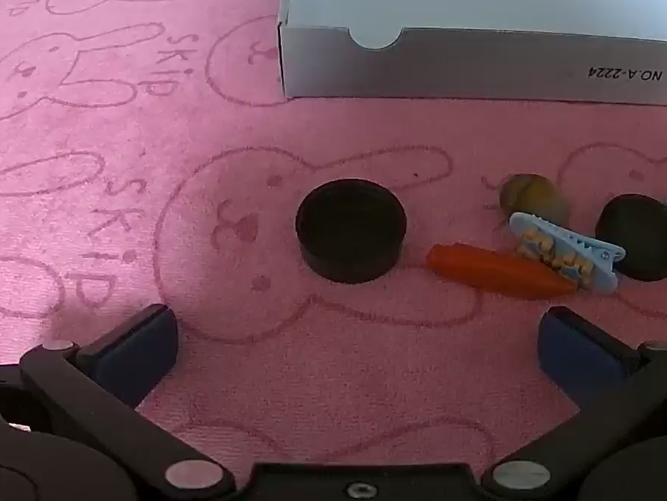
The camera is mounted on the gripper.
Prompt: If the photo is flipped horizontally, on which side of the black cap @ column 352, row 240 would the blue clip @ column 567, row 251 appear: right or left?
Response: Left.

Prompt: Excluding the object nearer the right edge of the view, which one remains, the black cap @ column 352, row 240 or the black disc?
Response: The black cap.

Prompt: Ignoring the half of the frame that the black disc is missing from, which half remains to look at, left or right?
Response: Right.

